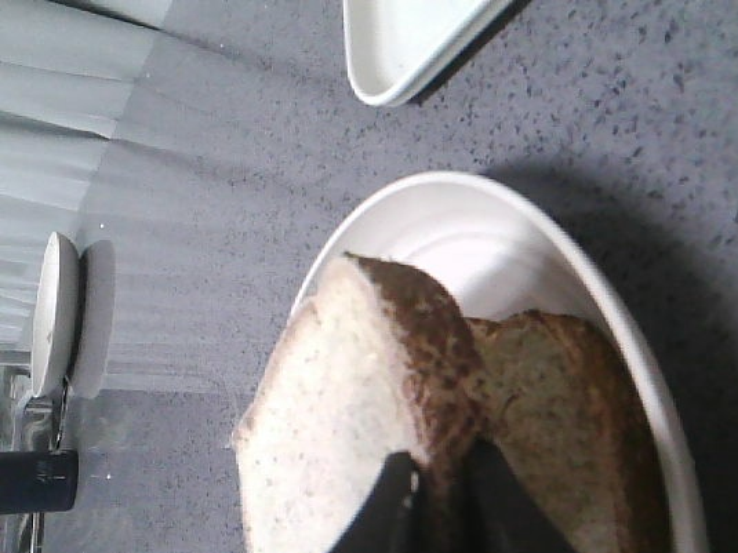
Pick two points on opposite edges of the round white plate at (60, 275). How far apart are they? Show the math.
Physical span ≈ 19.9 cm
Edges: (45, 393), (65, 237)
Apparent span = √((65 − 45)² + (393 − 237)²) = 157 px
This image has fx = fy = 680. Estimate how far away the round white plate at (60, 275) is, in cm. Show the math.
Depth = focal length × physical span / apparent span = 680 × 19.9 / 157 = 86.2 cm
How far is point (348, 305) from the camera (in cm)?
14.8
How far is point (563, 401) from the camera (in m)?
0.148
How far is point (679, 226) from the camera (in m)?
0.155
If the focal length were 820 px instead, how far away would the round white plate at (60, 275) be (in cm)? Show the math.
Depth = focal length × physical span / apparent span = 820 × 19.9 / 157 = 103.9 cm
